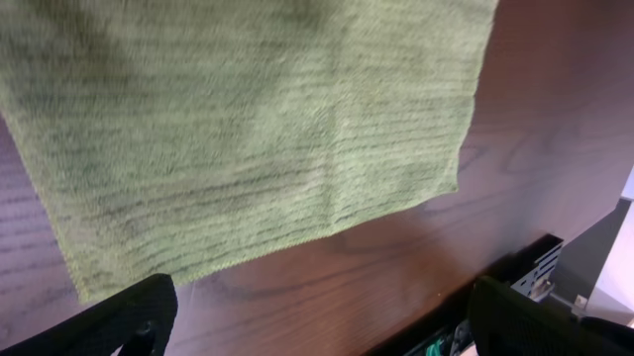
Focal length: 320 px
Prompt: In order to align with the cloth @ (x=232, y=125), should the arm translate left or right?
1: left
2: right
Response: 1

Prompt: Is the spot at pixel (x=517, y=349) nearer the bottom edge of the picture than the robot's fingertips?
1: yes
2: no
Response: 1

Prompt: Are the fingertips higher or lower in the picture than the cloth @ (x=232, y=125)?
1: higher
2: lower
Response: 2

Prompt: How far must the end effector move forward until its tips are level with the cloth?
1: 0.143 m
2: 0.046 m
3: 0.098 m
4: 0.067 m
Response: 3

